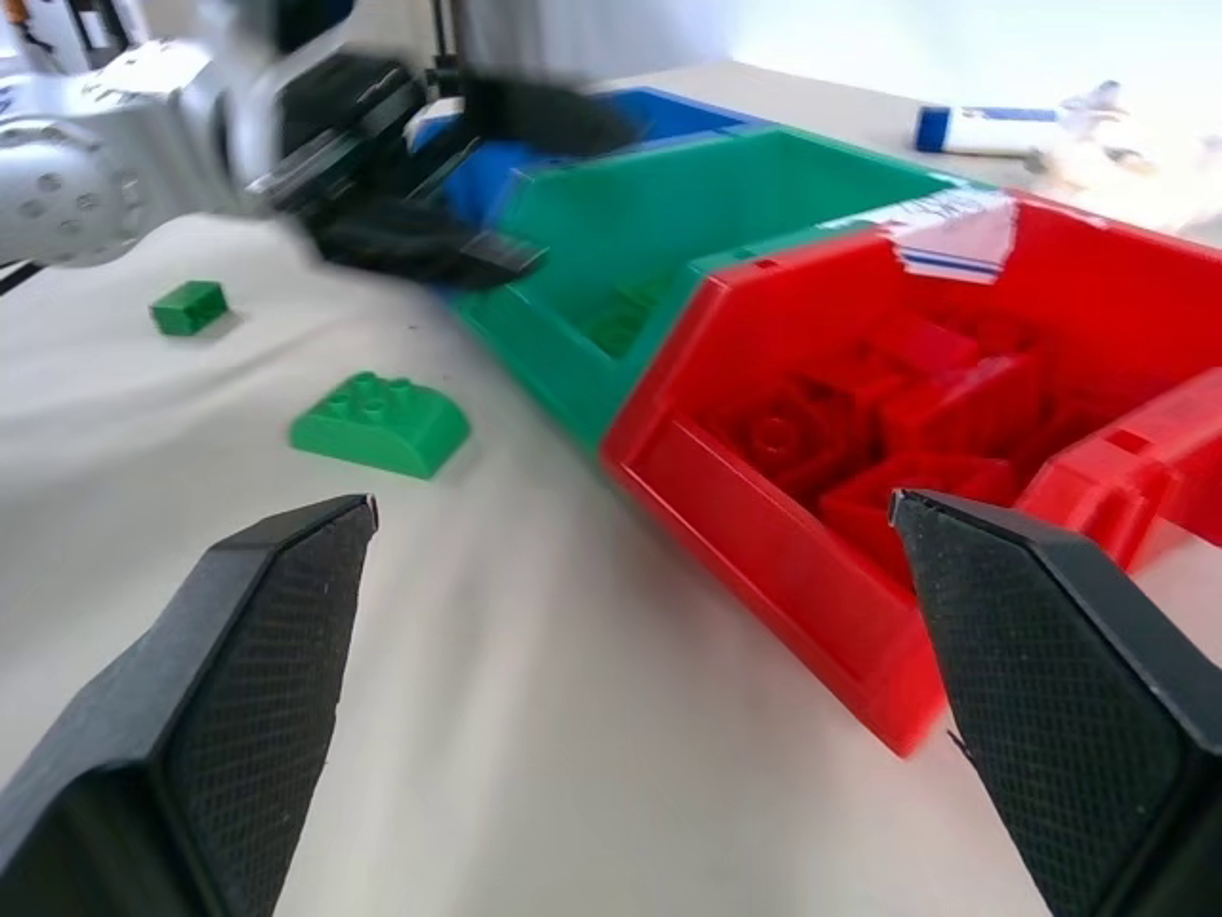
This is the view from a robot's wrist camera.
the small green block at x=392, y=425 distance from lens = 27.2 cm
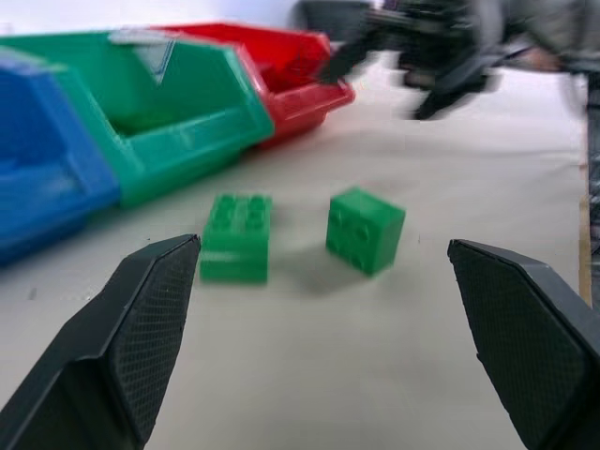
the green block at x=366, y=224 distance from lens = 17.2 cm
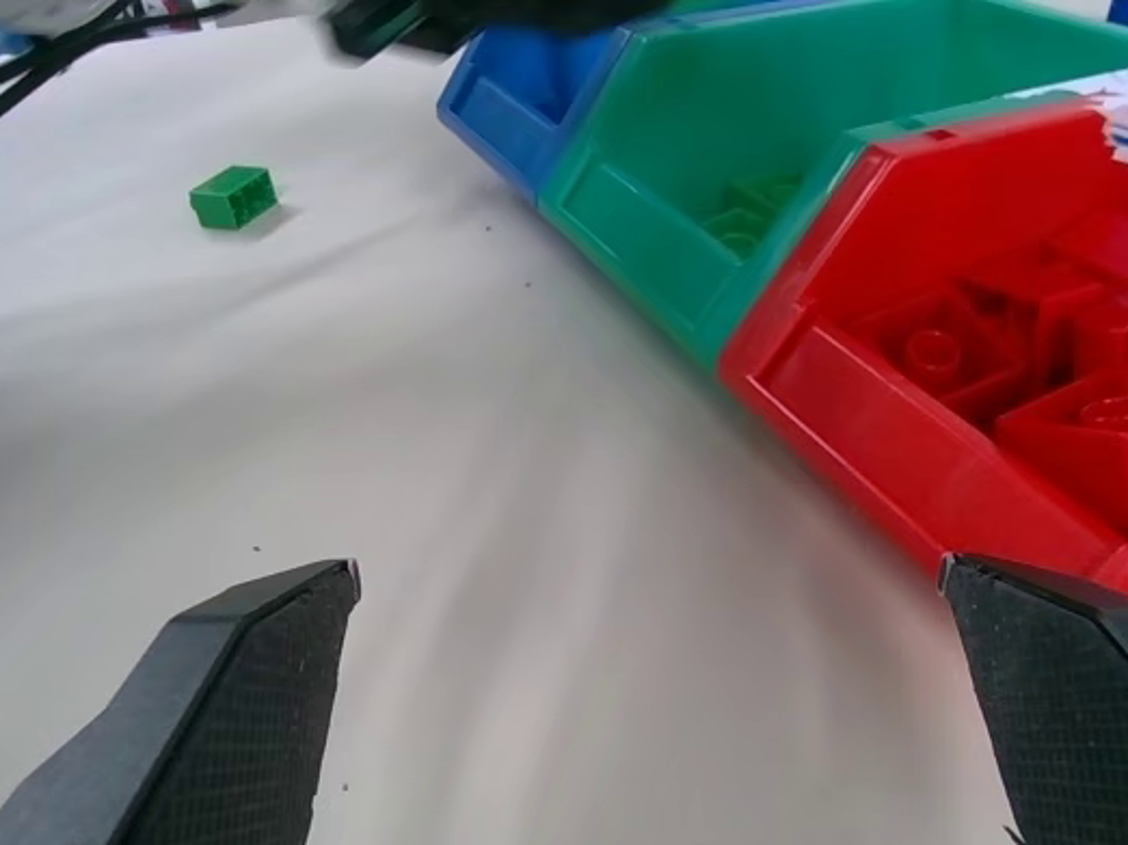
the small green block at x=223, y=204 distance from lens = 35.2 cm
